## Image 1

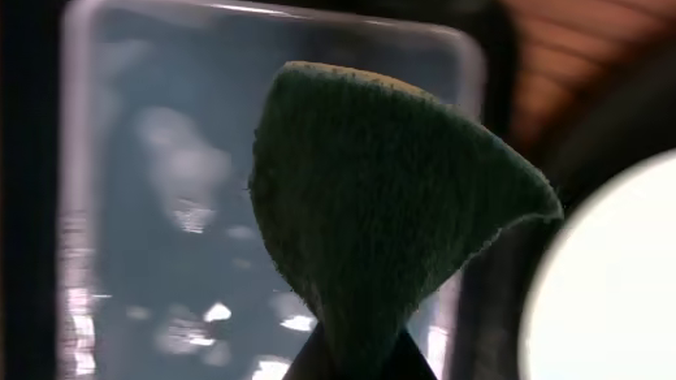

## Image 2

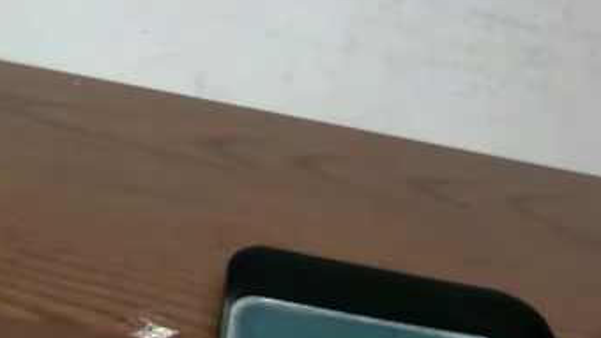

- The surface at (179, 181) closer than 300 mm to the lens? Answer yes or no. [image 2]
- no
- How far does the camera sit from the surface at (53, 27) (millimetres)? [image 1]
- approx. 181 mm
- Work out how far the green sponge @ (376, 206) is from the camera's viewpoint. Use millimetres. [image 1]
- approx. 86 mm
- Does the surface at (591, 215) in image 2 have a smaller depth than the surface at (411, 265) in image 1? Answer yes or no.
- no
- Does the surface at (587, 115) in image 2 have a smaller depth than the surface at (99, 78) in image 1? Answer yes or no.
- no
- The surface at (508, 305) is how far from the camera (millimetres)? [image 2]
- approx. 349 mm
